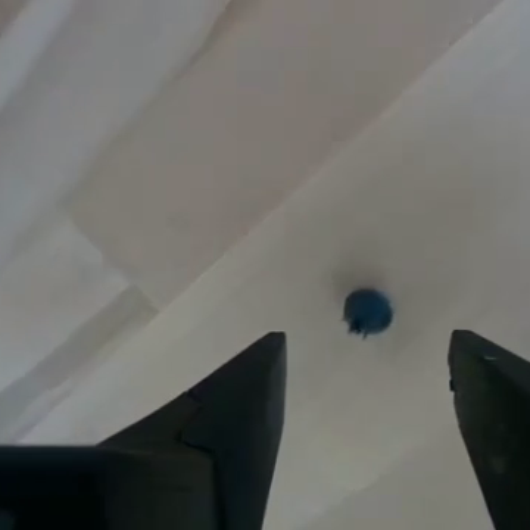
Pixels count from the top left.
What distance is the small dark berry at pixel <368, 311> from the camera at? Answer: ~15 centimeters
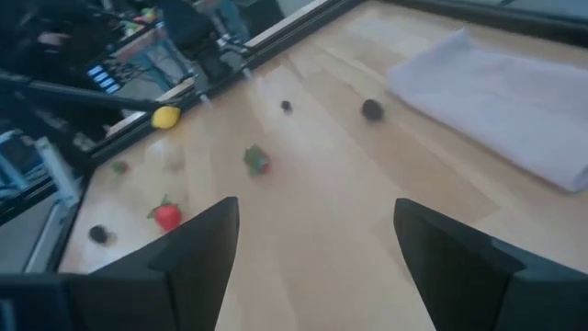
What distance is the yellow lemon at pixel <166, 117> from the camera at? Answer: ~62 centimeters
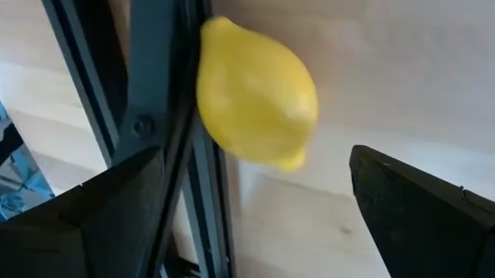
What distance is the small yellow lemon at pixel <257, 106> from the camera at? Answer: ~10 centimeters
